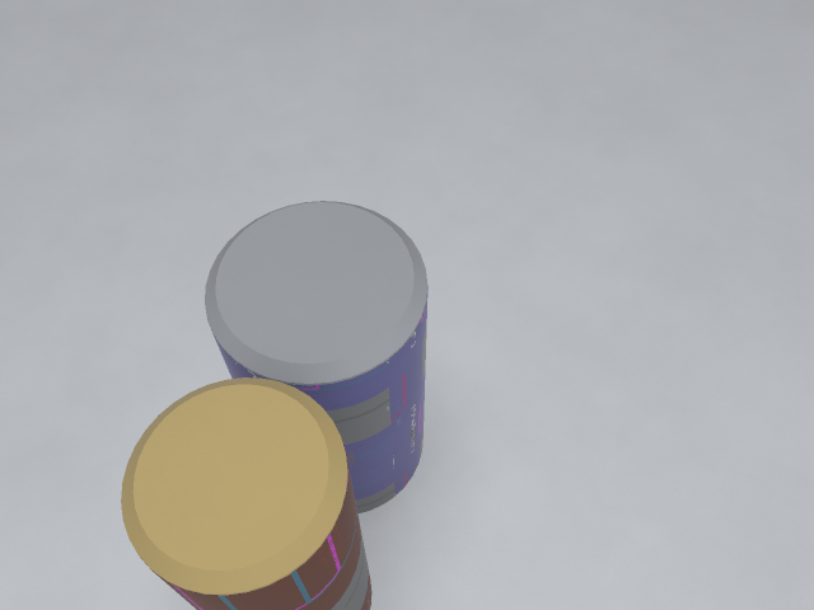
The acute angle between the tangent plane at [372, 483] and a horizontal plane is 90°.
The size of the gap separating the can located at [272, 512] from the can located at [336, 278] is 0.6 cm.
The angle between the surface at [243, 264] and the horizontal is 0°.
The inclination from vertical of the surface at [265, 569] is 45°.
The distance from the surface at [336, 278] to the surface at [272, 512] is 7.5 cm.
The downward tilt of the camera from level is 56°.
